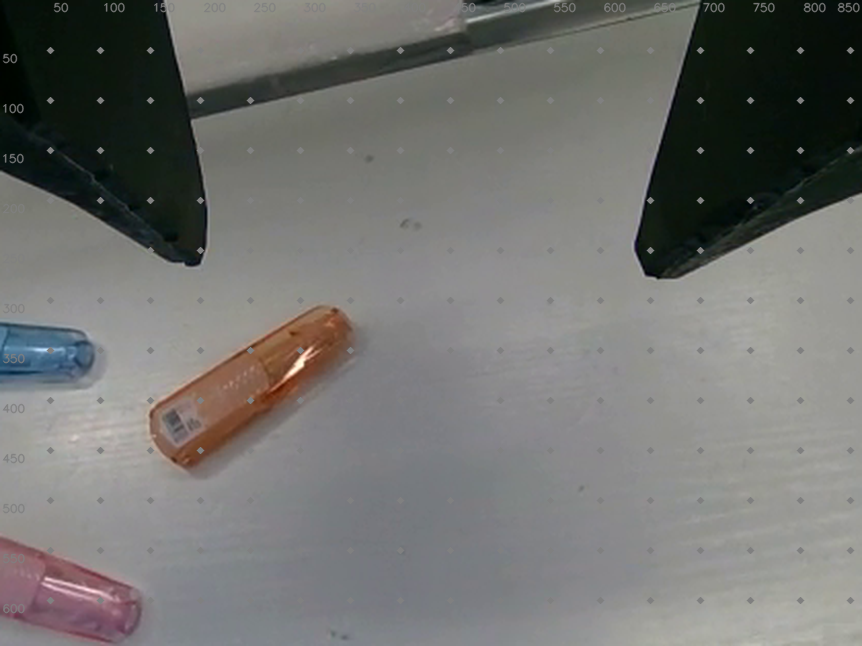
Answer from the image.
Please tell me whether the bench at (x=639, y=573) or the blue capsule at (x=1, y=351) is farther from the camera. The farther one is the blue capsule.
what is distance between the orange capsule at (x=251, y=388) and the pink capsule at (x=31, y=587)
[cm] Looks like 10.5 centimeters.
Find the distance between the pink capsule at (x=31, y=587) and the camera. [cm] Looks like 28.8 centimeters.
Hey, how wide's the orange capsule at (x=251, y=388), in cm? Around 2.8 centimeters, I'd say.
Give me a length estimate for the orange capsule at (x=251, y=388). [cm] Probably 8.5 centimeters.
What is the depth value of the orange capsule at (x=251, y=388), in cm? 30.1 centimeters.
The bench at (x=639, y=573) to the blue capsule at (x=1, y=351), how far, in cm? Estimated: 26.4 centimeters.
